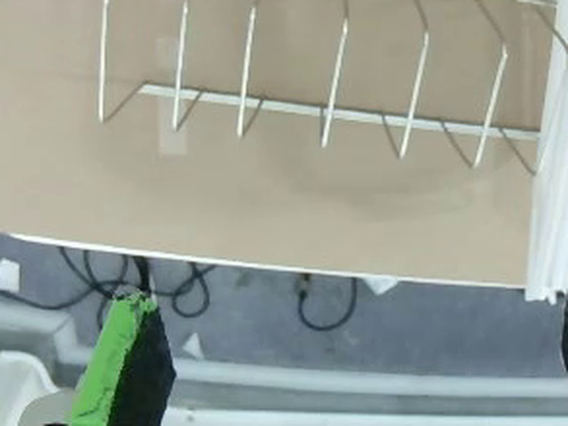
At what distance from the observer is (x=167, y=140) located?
445 mm

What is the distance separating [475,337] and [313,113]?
4.389ft

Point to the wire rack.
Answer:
(344, 74)

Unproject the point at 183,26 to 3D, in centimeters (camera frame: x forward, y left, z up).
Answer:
(40.5, 6.1, 10.9)

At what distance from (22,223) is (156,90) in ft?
0.487

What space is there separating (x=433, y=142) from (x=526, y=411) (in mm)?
1461

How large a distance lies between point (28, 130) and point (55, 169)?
32mm

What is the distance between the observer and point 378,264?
48.2 centimetres

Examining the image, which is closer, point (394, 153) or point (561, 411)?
point (394, 153)

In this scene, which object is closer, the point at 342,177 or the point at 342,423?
the point at 342,177

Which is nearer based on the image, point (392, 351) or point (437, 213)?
point (437, 213)

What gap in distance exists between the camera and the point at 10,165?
462 mm

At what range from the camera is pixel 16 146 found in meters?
0.455

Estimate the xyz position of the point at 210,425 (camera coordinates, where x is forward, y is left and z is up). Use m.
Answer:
(1.626, 0.182, -0.502)

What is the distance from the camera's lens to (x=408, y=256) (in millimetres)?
477

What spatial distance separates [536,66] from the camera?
407mm

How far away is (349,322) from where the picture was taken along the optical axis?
1635 mm

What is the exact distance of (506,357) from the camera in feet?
5.448
